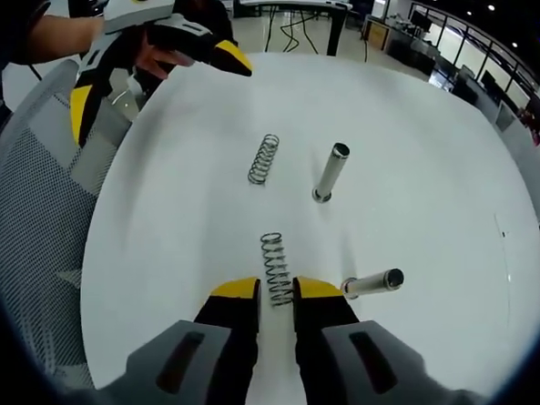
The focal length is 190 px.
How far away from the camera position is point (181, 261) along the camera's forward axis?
0.427 ft

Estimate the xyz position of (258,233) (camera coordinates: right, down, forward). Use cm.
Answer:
(-0.9, 2.3, 14.3)

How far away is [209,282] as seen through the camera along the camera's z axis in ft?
0.41

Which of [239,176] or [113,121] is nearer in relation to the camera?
[239,176]

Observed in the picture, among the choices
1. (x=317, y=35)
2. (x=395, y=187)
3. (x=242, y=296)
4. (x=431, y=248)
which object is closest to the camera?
(x=242, y=296)

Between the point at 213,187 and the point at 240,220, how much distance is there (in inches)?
1.58

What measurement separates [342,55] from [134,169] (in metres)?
3.45

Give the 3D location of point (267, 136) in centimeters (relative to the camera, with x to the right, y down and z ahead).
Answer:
(-0.3, -6.9, 19.3)

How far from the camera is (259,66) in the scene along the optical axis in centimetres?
29.7

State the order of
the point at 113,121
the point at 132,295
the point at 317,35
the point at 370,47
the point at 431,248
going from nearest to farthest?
the point at 132,295
the point at 431,248
the point at 113,121
the point at 317,35
the point at 370,47

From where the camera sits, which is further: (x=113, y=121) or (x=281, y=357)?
(x=113, y=121)

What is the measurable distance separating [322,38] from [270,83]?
366.1 centimetres

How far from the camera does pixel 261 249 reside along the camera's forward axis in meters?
0.14

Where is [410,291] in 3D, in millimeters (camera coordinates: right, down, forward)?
(116, 76, 116)

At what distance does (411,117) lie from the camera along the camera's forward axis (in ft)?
0.79

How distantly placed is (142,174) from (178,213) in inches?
2.83

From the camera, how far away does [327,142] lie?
19.3 centimetres

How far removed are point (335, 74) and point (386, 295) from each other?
14.37 inches

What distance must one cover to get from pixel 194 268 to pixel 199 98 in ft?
0.76

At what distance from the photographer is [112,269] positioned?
120 mm

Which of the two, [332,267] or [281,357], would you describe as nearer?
[281,357]

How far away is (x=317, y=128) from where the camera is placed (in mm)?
205

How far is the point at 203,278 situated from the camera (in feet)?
0.41
